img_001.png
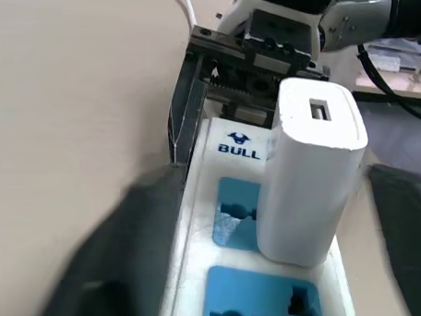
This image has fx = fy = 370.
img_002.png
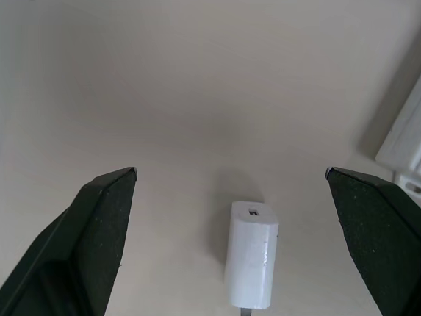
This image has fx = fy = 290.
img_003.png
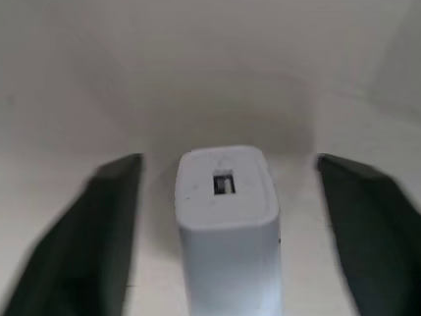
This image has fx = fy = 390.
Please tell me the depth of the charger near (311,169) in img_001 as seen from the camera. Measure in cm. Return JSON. {"value_cm": 9.5}
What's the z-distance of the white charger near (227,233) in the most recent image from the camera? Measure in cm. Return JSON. {"value_cm": 8.5}
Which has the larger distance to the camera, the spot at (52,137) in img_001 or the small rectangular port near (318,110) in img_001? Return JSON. {"value": "spot at (52,137) in img_001"}
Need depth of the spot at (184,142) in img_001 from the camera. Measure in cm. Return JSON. {"value_cm": 16.5}
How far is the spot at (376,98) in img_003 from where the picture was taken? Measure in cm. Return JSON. {"value_cm": 10.7}
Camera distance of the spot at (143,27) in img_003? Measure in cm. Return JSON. {"value_cm": 9.7}
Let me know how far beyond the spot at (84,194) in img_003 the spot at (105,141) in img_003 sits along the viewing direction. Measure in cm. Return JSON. {"value_cm": 2.8}
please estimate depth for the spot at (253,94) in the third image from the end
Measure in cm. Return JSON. {"value_cm": 20.6}
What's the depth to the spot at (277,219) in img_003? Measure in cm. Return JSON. {"value_cm": 8.8}
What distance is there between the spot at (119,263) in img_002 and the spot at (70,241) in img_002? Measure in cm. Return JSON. {"value_cm": 2.7}
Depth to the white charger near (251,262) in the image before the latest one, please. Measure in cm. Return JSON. {"value_cm": 14.6}
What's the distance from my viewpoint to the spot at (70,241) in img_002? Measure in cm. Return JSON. {"value_cm": 6.0}
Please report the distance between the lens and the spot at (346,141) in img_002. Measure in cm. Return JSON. {"value_cm": 16.9}
